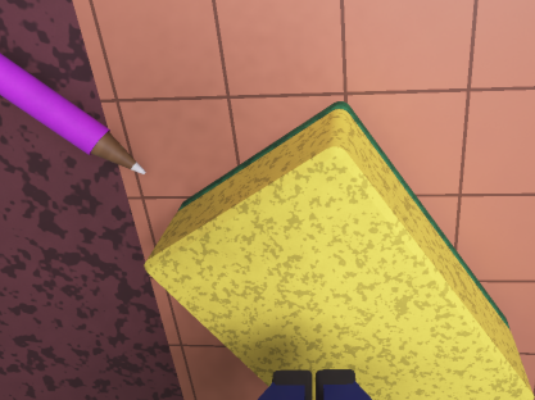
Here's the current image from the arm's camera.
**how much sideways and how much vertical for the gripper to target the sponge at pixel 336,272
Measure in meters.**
right by 0.007 and up by 0.012

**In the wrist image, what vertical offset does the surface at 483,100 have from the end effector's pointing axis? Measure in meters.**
up by 0.056

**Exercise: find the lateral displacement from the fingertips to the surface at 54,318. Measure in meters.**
left by 0.114

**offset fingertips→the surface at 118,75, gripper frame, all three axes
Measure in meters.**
left by 0.062, up by 0.062 and forward by 0.067

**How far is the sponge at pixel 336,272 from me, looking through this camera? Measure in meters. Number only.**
0.137

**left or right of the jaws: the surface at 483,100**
right

